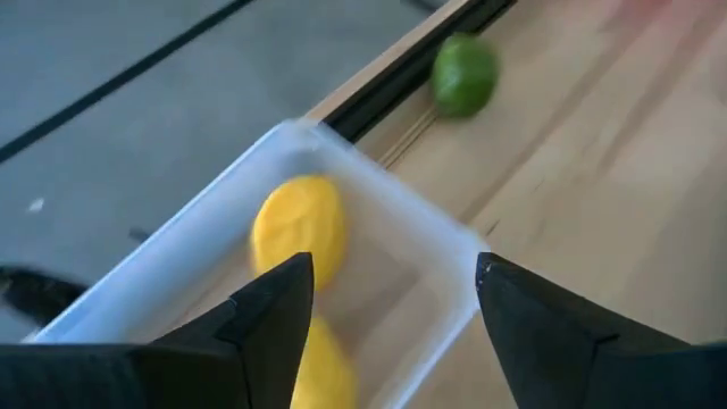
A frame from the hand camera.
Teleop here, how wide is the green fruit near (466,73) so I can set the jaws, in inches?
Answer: 1.7 inches
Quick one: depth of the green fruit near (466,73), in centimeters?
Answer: 23.2 centimeters
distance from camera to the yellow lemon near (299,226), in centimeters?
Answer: 18.0 centimeters
